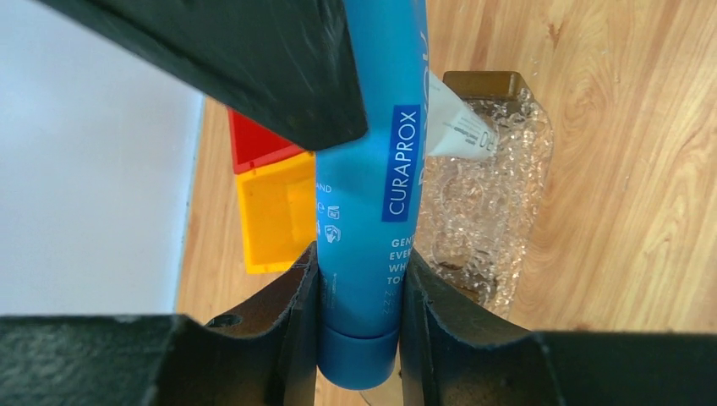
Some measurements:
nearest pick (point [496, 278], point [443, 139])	Point [443, 139]
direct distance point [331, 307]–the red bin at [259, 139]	0.395 metres
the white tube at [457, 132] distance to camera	0.249 metres
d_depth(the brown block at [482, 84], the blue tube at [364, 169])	0.182 metres
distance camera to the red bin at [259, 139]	0.467 metres
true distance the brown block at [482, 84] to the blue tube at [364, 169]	0.219 metres
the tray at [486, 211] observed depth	0.351 metres
